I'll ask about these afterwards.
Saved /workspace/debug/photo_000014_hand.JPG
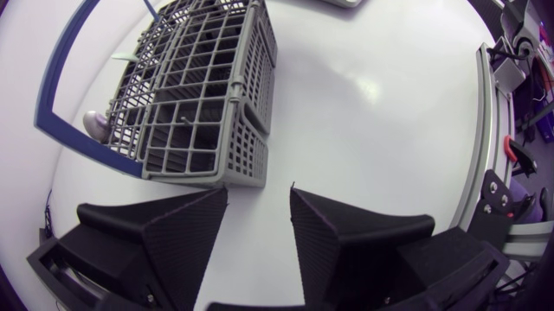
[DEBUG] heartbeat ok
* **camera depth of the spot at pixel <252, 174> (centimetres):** 17.3
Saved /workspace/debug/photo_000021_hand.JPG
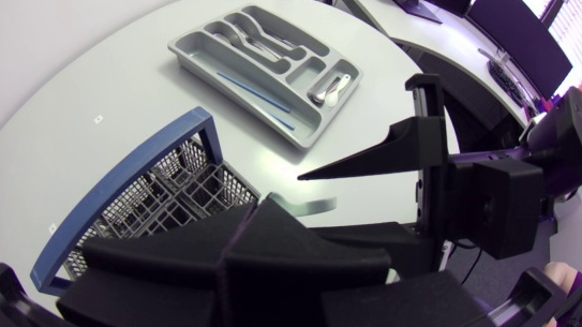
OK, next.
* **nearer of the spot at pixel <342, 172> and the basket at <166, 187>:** spot at pixel <342, 172>
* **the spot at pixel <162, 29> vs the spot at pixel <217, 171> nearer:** spot at pixel <217, 171>
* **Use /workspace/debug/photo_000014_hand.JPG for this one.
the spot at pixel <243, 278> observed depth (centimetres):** 19.0
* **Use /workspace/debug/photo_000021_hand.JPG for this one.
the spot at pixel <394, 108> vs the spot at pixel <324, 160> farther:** spot at pixel <394, 108>
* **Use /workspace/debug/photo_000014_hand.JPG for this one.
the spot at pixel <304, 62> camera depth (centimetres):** 25.6
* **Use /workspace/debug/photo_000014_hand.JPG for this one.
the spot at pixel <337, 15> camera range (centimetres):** 27.4
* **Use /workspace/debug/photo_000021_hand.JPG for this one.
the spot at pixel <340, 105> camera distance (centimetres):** 46.4
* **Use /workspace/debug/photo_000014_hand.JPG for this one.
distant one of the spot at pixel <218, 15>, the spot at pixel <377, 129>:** spot at pixel <377, 129>
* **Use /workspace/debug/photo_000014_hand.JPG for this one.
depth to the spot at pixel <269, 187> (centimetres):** 21.7
